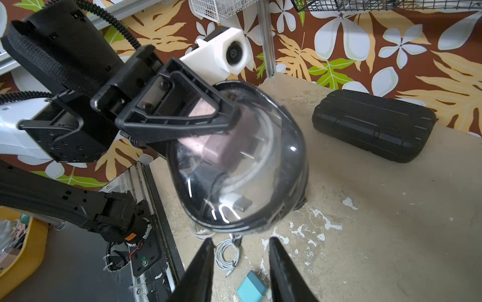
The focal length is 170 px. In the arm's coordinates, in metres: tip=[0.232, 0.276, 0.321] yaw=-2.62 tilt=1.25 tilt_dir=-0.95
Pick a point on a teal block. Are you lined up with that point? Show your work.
Teal block: pixel (251, 290)
Spot straight below the gripper: (241, 247)
Gap right in the image ≈ -0.057 m (measured in the arm's xy plane; from this camera angle, the point appears right of the landing spot)
Gap up in the image ≈ 0.018 m (measured in the arm's xy plane; from this camera angle, the point appears below the landing spot)
Image right, in the arm's axes = (cos(yaw), sin(yaw)) = (cos(-2.62), sin(-2.62)) = (-0.867, -0.498)
Image up, in the arm's axes = (-sin(yaw), cos(yaw)) = (0.498, -0.867)
Move = gap right × image right + gap up × image up = -0.057 × (-0.867, -0.498) + 0.018 × (0.498, -0.867) = (0.058, 0.013) m
Goal = tip + move = (0.232, 0.276) + (0.058, 0.013) = (0.290, 0.289) m
Length of the move = √(0.058² + 0.013²) = 0.059 m
Lined up (within 0.02 m)? 0.059 ≥ 0.02, so no
